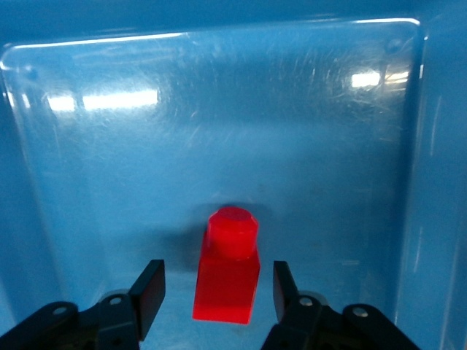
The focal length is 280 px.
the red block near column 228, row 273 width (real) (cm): 3
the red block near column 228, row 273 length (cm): 6
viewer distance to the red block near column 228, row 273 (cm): 14
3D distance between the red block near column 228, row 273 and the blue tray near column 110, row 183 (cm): 8
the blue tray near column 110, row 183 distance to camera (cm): 16
